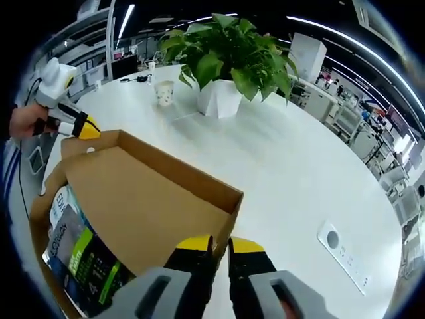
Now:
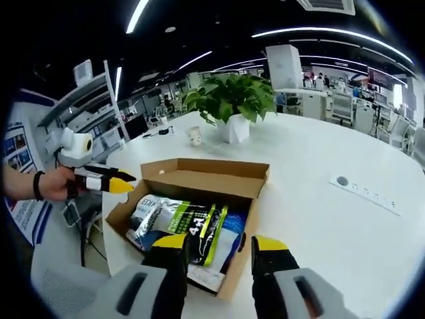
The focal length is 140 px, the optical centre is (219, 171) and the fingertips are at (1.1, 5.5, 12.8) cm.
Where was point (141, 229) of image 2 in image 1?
[50, 248]
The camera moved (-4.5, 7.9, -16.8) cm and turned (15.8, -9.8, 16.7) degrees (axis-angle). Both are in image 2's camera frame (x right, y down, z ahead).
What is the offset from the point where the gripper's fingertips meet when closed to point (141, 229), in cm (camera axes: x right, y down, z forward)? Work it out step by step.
Match in image 1: (50, 248)
Lens distortion: too large to triangulate
Estimated depth ≈ 21.7 cm
Right of the camera ≈ -14.8 cm
Down from the camera ≈ 10.9 cm
Offset = (right, down, depth) - fingertips = (-14.8, 10.9, 21.7) - (1.1, 5.5, 12.8) = (-15.9, 5.4, 8.9) cm
If I closed now, would that point be between the fingertips? no
